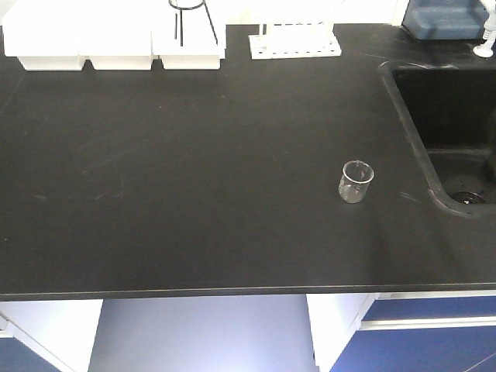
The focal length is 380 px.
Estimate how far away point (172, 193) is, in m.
0.658
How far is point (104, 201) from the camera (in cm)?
64.7
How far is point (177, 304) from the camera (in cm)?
132.2
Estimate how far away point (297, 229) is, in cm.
61.3
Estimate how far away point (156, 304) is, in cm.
131.8
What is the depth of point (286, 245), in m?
0.592
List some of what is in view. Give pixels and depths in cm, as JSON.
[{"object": "small clear glass beaker", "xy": [356, 177], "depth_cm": 63.4}, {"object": "blue plastic container", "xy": [422, 19], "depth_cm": 96.2}]
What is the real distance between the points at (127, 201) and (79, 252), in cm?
11.2
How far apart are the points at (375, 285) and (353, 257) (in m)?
0.051
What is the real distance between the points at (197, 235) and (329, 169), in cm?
26.7
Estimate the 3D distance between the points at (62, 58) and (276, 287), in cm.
69.3
